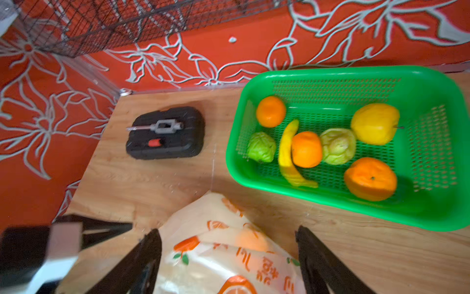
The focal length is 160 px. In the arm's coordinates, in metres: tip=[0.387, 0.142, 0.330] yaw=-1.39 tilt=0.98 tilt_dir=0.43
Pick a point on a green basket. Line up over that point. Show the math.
Green basket: pixel (305, 196)
Spot straight below the gripper: (277, 231)
Gap right in the image ≈ 0.060 m
Gap up in the image ≈ 0.051 m
Image right, in the arm's axes = (cos(yaw), sin(yaw)) = (cos(-1.39), sin(-1.39)) = (0.180, -0.984)
Image up, in the arm's axes = (-sin(yaw), cos(yaw)) = (0.984, 0.180)
Move = gap right · image right + gap up · image up = 0.060 · (0.180, -0.984) + 0.051 · (0.984, 0.180) = (0.061, -0.050) m
Goal = tip + move = (0.387, 0.142) + (0.061, -0.050) = (0.448, 0.092) m
Length of the move = √(0.061² + (-0.050)²) = 0.079 m
Lined up before the move (within 0.02 m)? 0.079 ≥ 0.02, so no
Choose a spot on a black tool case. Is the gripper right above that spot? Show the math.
Black tool case: pixel (183, 142)
Spot straight below the gripper: (277, 231)
Gap right in the image ≈ -0.216 m
Gap up in the image ≈ 0.206 m
Image right, in the arm's axes = (cos(yaw), sin(yaw)) = (cos(-1.39), sin(-1.39)) = (0.180, -0.984)
Image up, in the arm's axes = (-sin(yaw), cos(yaw)) = (0.984, 0.180)
Move = gap right · image right + gap up · image up = -0.216 · (0.180, -0.984) + 0.206 · (0.984, 0.180) = (0.164, 0.250) m
Goal = tip + move = (0.387, 0.142) + (0.164, 0.250) = (0.551, 0.392) m
Length of the move = √(0.164² + 0.250²) = 0.299 m
Lined up (within 0.02 m)? 0.299 ≥ 0.02, so no
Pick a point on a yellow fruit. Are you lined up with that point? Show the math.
Yellow fruit: pixel (375, 123)
Spot straight below the gripper: (277, 231)
Gap right in the image ≈ 0.209 m
Gap up in the image ≈ 0.171 m
Image right, in the arm's axes = (cos(yaw), sin(yaw)) = (cos(-1.39), sin(-1.39)) = (0.180, -0.984)
Image up, in the arm's axes = (-sin(yaw), cos(yaw)) = (0.984, 0.180)
Move = gap right · image right + gap up · image up = 0.209 · (0.180, -0.984) + 0.171 · (0.984, 0.180) = (0.206, -0.175) m
Goal = tip + move = (0.387, 0.142) + (0.206, -0.175) = (0.593, -0.033) m
Length of the move = √(0.206² + (-0.175)²) = 0.270 m
Lined up (within 0.02 m)? 0.270 ≥ 0.02, so no
